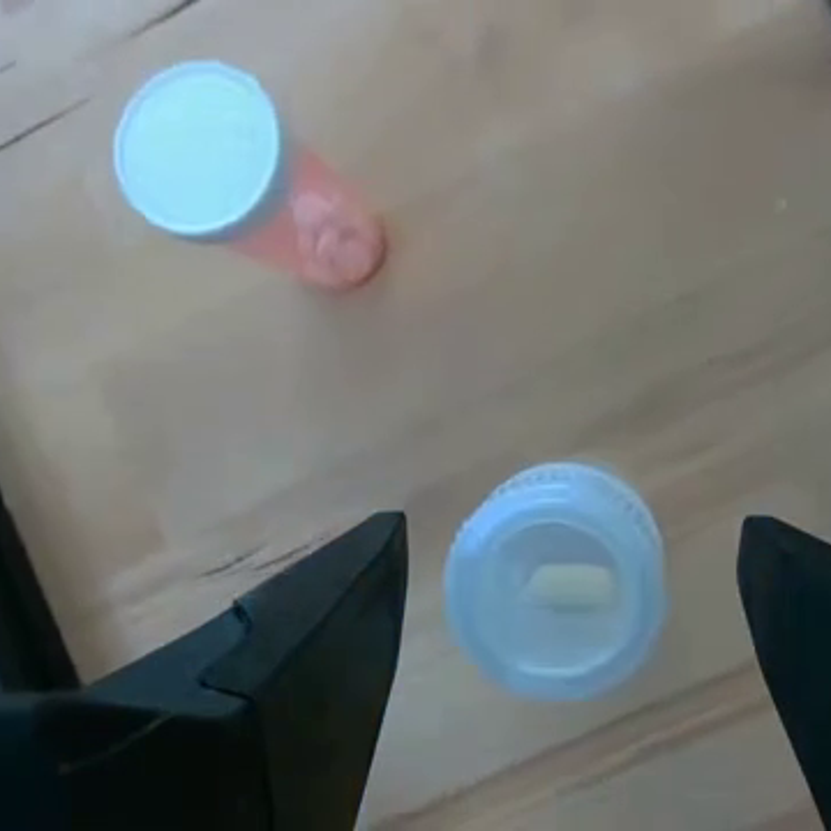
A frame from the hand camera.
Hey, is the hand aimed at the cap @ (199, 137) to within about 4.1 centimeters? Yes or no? No.
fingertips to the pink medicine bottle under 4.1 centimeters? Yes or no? No.
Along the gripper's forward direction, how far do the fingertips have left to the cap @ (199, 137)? Approximately 2.6 centimeters.
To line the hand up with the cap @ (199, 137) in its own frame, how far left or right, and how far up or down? Left: 6.0 centimeters; up: 5.7 centimeters.
